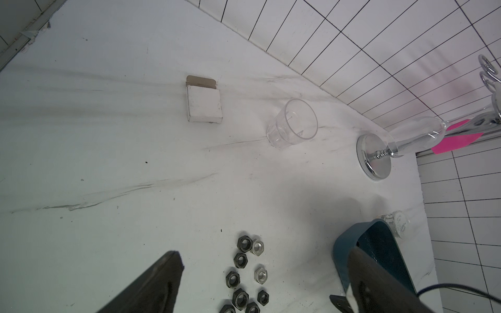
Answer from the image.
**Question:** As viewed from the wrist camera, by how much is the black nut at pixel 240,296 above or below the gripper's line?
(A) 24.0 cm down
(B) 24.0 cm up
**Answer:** (A) 24.0 cm down

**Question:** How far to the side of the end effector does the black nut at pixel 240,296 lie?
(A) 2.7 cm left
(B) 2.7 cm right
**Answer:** (A) 2.7 cm left

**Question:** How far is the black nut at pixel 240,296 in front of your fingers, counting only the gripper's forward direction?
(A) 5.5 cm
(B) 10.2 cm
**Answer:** (B) 10.2 cm

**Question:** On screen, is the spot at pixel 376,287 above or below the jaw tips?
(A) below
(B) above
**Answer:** (A) below

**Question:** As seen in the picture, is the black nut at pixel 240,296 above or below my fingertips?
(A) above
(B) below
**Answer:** (B) below

